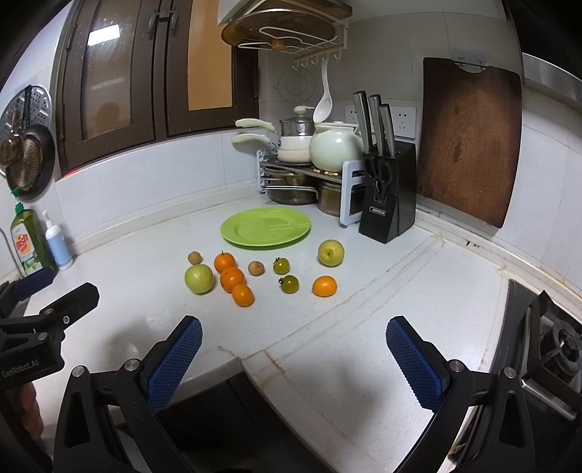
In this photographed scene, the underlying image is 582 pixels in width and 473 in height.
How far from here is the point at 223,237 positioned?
1.618 ft

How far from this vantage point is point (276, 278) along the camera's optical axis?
393 millimetres

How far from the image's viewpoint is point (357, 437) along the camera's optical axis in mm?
159

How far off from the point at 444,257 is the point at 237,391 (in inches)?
19.32

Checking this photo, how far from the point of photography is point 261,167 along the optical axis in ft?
2.489

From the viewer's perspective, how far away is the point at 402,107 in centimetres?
47.7

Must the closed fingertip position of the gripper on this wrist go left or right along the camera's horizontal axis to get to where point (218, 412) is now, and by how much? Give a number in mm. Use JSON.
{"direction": "left", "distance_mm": 98}

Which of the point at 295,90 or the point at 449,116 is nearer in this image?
the point at 449,116

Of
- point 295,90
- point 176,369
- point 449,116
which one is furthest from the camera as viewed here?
point 295,90

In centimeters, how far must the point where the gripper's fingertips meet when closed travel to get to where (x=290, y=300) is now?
22.0

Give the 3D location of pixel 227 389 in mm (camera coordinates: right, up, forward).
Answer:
(-87, -183, 243)

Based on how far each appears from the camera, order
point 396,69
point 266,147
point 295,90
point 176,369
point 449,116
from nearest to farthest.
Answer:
1. point 176,369
2. point 449,116
3. point 396,69
4. point 295,90
5. point 266,147

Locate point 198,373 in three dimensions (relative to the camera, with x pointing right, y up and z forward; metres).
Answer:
(-0.117, -0.152, 0.226)

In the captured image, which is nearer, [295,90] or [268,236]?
[268,236]

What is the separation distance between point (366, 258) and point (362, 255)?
10 millimetres

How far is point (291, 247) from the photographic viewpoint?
1.586 ft

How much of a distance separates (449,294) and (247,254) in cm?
40.6

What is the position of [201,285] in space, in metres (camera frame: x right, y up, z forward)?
(-0.150, -0.059, 0.337)

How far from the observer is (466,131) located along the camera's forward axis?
0.352m

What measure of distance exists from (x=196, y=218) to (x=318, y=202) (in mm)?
378

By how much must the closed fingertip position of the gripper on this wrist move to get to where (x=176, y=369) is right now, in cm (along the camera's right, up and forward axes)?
(-5.0, -1.3, -5.6)

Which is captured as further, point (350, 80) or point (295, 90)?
point (295, 90)

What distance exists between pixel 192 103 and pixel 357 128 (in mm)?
563

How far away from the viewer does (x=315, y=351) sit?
262mm

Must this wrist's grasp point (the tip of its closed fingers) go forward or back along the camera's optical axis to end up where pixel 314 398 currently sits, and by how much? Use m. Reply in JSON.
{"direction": "forward", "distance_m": 0.076}

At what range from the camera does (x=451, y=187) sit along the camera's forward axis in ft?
1.443

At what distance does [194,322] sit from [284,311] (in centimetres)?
23.8
